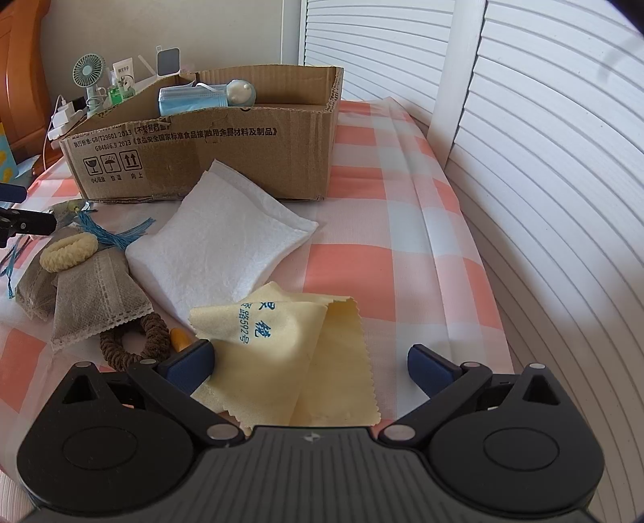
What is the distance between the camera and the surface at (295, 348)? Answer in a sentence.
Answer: From the lens, the surface at (295, 348) is about 0.115 m away.
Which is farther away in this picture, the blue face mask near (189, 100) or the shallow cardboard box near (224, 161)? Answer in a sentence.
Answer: Between the shallow cardboard box near (224, 161) and the blue face mask near (189, 100), the one that lies farther from the camera is the blue face mask.
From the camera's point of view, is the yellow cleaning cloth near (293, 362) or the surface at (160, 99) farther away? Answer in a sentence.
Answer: Comparing the surface at (160, 99) with the yellow cleaning cloth near (293, 362), the object at greater depth is the surface at (160, 99).
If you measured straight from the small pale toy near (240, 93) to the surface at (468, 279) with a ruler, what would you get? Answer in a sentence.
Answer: The direct distance between the small pale toy near (240, 93) and the surface at (468, 279) works out to 0.330 m.
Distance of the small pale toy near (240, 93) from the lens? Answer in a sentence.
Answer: Measured from the camera, the small pale toy near (240, 93) is 0.318 m away.
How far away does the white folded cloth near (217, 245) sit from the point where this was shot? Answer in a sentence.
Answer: Seen from the camera, the white folded cloth near (217, 245) lies at a depth of 0.185 m.
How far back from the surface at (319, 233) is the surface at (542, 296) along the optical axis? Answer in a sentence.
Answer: Taking the surface at (319, 233) as the reference, the surface at (542, 296) is farther away by 0.040 m.
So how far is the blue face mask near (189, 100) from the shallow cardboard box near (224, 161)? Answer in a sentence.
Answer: The 3D distance between the blue face mask near (189, 100) and the shallow cardboard box near (224, 161) comes to 0.164 m.
